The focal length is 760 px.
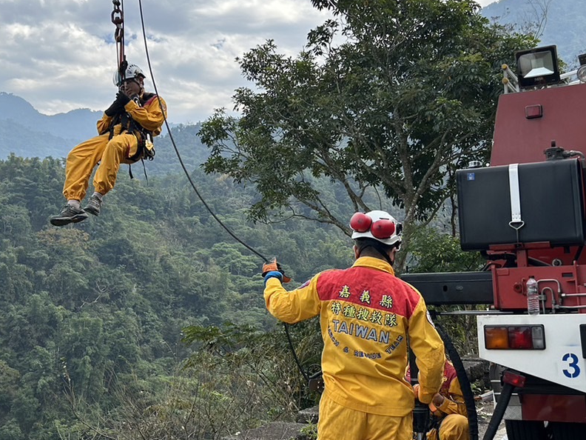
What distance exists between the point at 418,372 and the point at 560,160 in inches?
65.4

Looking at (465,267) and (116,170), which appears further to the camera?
(465,267)

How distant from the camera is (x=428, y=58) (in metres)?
13.6

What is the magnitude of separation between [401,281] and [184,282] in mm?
51629

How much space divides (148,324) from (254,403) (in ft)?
132

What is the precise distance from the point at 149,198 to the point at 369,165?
53862 millimetres

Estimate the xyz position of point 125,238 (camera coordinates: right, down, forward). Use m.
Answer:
(-12.49, 1.34, 56.27)

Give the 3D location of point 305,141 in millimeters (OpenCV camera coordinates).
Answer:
(233, -1453, 14141)

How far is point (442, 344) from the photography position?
11.7 feet

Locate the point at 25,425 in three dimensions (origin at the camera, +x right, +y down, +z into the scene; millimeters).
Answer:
(-14628, 11207, 41435)

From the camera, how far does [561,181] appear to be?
4.56m

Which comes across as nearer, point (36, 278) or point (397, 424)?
point (397, 424)

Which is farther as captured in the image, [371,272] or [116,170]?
[116,170]

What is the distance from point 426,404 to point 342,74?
10577 millimetres

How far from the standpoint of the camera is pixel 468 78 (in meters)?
12.9

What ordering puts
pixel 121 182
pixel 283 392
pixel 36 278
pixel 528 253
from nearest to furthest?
1. pixel 528 253
2. pixel 283 392
3. pixel 36 278
4. pixel 121 182

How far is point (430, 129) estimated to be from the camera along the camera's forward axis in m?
13.6

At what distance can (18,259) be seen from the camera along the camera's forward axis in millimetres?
55015

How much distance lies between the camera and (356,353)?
354cm

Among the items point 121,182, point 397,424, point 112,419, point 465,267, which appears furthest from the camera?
point 121,182

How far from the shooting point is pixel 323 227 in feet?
184

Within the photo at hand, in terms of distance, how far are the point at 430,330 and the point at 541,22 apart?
48.4 ft

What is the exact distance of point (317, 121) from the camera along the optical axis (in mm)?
13950
